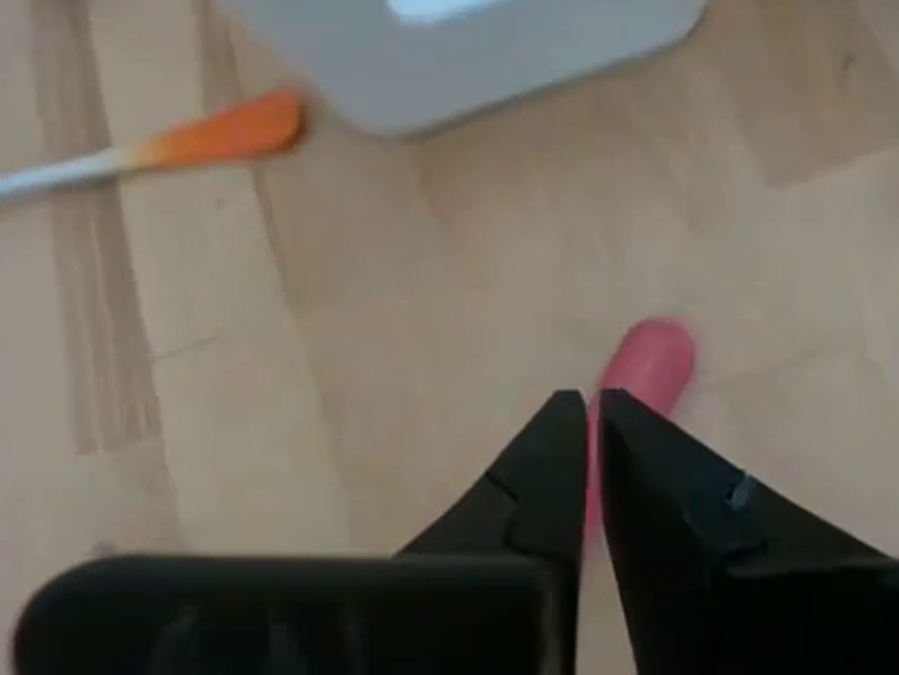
Input: Sideways bump of the orange-handled fork at pixel (x=248, y=132) with the gripper: trailing edge is right or left, camera view? Format: JSON
Output: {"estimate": "right"}
Input: Sweeping your eyes across from the right edge, would the orange-handled fork at pixel (x=248, y=132) be seen after or before the midpoint? Format: JSON
Output: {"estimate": "after"}
